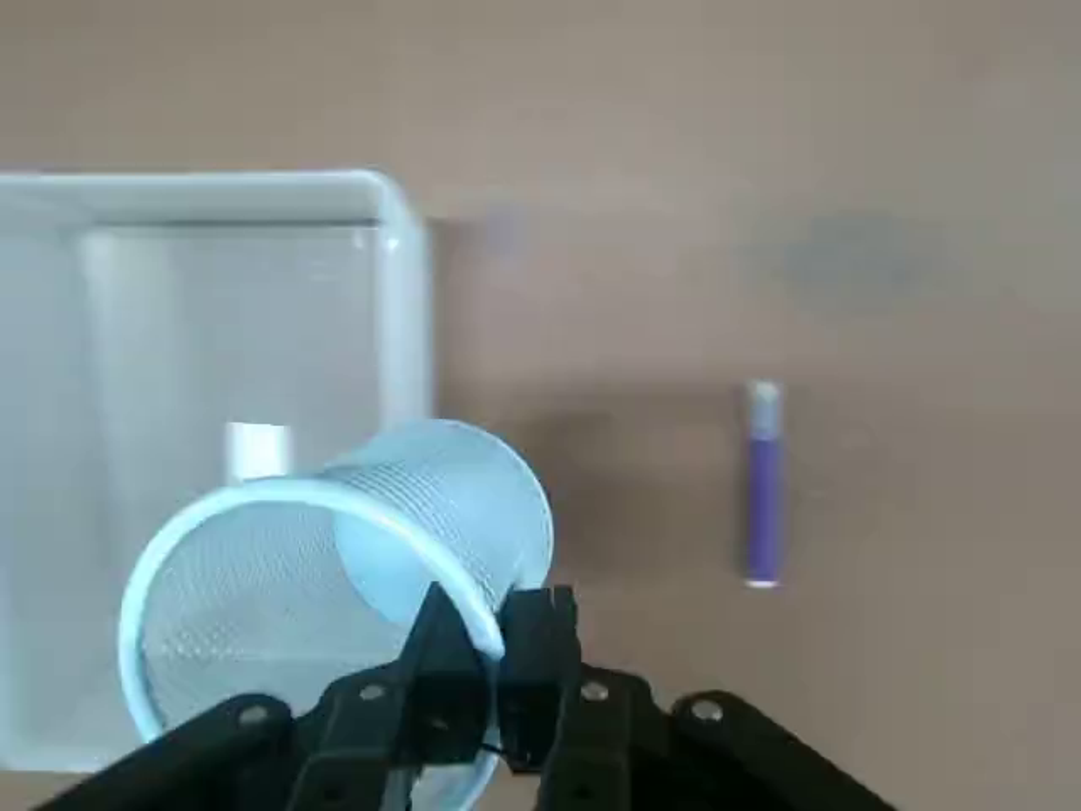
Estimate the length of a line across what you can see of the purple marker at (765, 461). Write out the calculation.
Actual size ≈ 13.2 cm
Opposite edges: (764, 587), (766, 381)
Size in pixels = √((766 − 764)² + (587 − 381)²) = 206 px
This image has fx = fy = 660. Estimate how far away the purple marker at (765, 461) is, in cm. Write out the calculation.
Depth = focal length × actual size ÷ size in pixels = 660 × 13.2 ÷ 206 = 42.3 cm
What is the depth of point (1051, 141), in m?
0.369
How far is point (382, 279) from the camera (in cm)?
40.3
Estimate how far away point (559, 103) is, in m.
0.381
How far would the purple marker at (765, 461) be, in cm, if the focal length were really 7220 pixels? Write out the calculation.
Depth = focal length × actual size ÷ size in pixels = 7220 × 13.2 ÷ 206 = 462.6 cm
